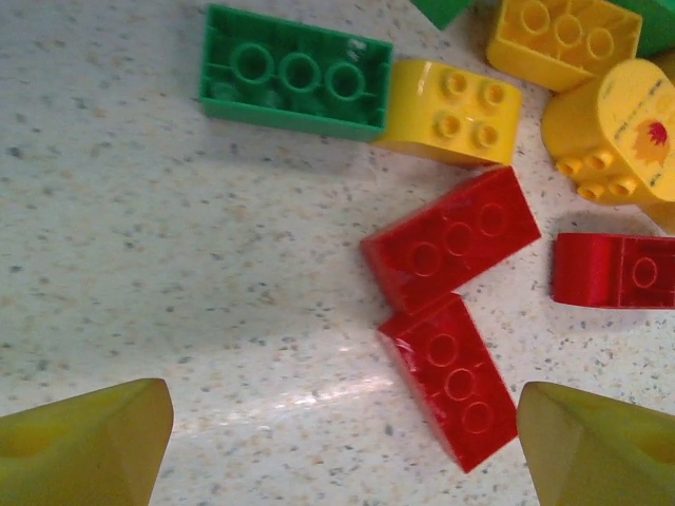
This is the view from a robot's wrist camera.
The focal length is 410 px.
> If this photo were printed on clear film and viewed from the front, would the red brick near [454, 385] be on the right or left of the green brick near [296, 74]?
A. right B. left
A. right
> If you pull the yellow brick near [448, 111] toward the centre of the photo, on which side of it are you, left or right?
A. right B. left
B. left
> Suppose this photo were printed on window glass so it reads correctly from indoors. Seen from indoors, is the green brick near [296, 74] to the left or right of the yellow brick near [448, 111]?
A. left B. right
A. left
> Which half of a non-mirrored copy of this photo contains the red brick near [454, 385], left or right?
A. right B. left
A. right
